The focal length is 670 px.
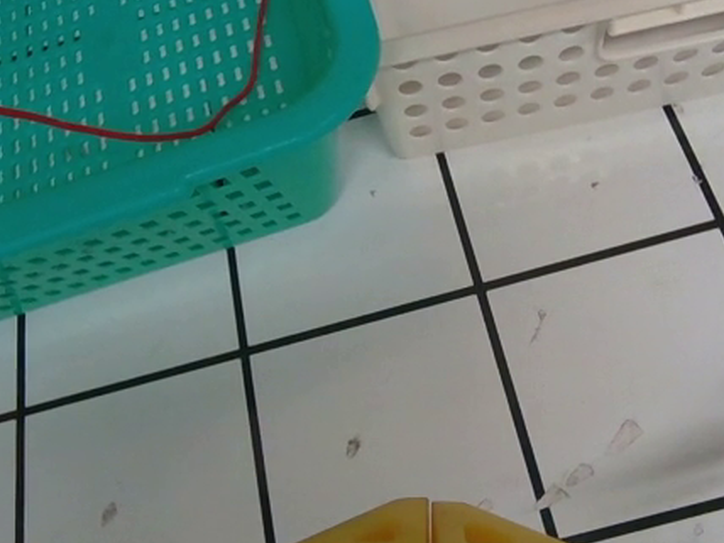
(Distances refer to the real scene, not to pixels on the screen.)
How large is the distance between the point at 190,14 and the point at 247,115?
0.078 metres

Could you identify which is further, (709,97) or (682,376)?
(709,97)

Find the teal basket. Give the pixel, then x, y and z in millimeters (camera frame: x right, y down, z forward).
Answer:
(301, 102), at (-16, -47, 189)

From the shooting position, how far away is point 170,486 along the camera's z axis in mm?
263

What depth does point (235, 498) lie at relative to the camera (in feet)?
0.837

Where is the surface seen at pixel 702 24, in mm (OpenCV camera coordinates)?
(119, -87, 227)

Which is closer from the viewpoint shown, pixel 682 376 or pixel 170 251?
pixel 682 376

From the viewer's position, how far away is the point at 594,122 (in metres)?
0.284

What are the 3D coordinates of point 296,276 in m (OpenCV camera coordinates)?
(-0.027, 0.002, 0.287)

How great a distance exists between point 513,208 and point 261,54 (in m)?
0.151

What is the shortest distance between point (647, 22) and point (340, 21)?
0.329 feet

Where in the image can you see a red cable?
[104, 132]

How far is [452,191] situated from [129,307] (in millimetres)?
149

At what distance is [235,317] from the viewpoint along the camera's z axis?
0.937 ft

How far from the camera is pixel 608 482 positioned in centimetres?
22.7

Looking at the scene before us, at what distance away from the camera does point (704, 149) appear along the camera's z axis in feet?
0.880

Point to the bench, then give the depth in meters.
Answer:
[623,339], 0.246 meters

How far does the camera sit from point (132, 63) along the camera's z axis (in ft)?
1.163

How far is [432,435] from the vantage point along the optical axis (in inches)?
9.75

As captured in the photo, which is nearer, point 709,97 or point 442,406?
point 442,406
